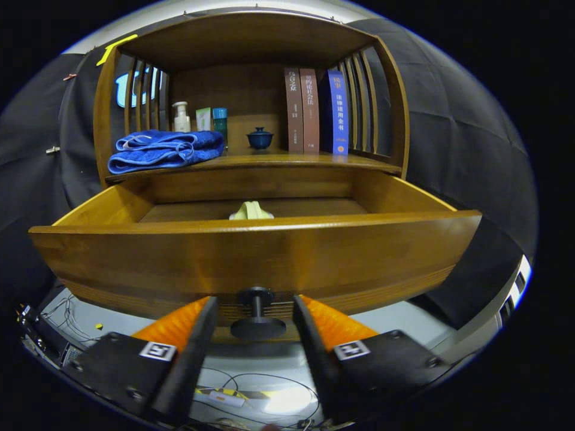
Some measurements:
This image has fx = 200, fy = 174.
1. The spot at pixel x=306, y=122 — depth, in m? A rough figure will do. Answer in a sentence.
The distance from the camera to the spot at pixel x=306, y=122 is 0.42 m.
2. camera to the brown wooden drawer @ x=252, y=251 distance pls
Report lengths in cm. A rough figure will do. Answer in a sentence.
In camera coordinates, the brown wooden drawer @ x=252, y=251 has a depth of 11 cm.
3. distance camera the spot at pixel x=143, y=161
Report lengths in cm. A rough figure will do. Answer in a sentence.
The estimated depth of the spot at pixel x=143, y=161 from the camera is 23 cm.
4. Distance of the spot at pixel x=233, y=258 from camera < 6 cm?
Nope.
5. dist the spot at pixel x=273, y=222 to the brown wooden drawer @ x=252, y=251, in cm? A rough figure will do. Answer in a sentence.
The 3D distance between the spot at pixel x=273, y=222 and the brown wooden drawer @ x=252, y=251 comes to 2 cm.
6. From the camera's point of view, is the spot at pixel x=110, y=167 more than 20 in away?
Nope.
